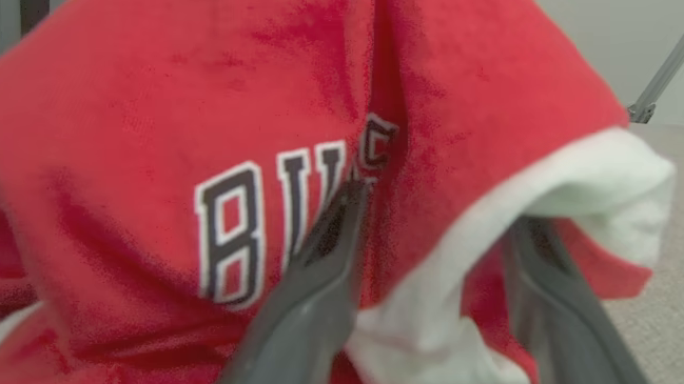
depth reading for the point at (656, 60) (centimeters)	98.3
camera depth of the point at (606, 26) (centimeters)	83.2
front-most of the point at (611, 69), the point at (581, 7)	point at (581, 7)
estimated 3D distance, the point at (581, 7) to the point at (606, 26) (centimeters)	9.1
